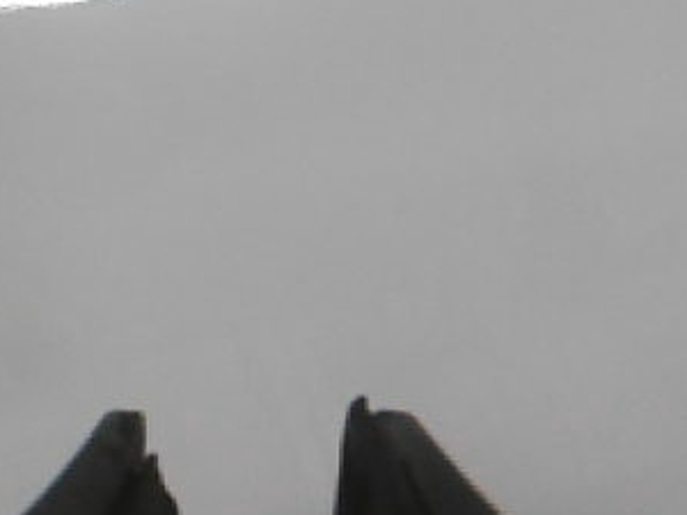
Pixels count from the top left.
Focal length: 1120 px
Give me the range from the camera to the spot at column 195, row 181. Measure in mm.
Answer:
about 381mm
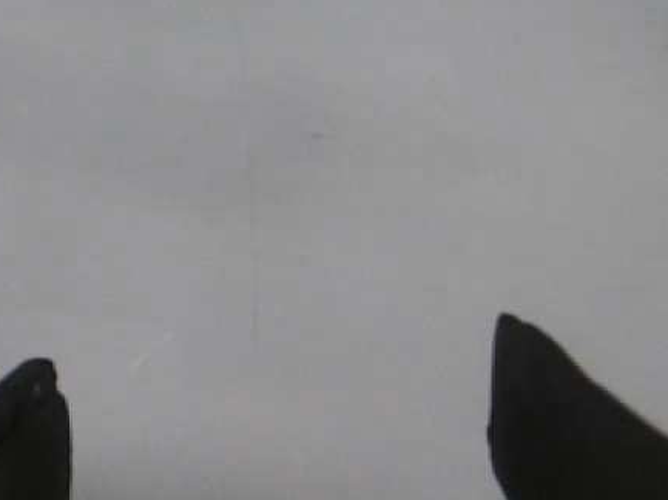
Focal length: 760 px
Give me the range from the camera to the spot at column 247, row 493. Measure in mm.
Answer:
about 417mm
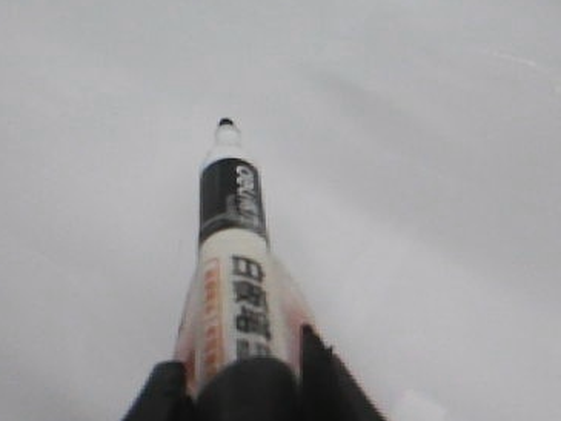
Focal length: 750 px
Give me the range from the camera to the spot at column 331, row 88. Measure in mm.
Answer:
about 272mm
